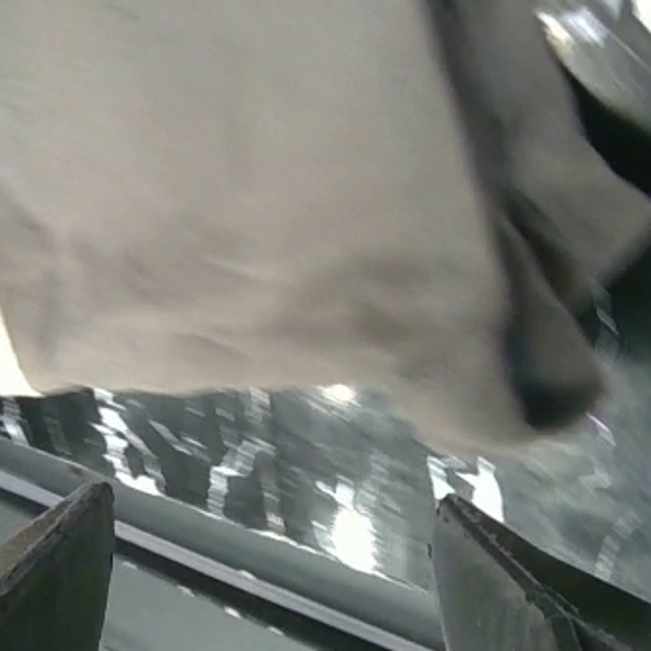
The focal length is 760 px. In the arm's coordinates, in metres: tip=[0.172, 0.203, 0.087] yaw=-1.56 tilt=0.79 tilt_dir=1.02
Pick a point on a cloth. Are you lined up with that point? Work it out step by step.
Cloth: pixel (222, 162)
Spot straight below the gripper: (450, 384)
Offset right in the image ≈ -0.064 m
Offset up in the image ≈ 0.051 m
Image right, in the arm's axes = (cos(yaw), sin(yaw)) = (cos(-1.56), sin(-1.56)) = (0.011, -1.000)
Image up, in the arm's axes = (-sin(yaw), cos(yaw)) = (1.000, 0.011)
Move = offset right × image right + offset up × image up = -0.064 × (0.011, -1.000) + 0.051 × (1.000, 0.011) = (0.050, 0.065) m
Goal = tip + move = (0.172, 0.203) + (0.050, 0.065) = (0.222, 0.268) m
Length of the move = √(0.050² + 0.065²) = 0.082 m
Lined up (within 0.02 m)? 0.082 ≥ 0.02, so no
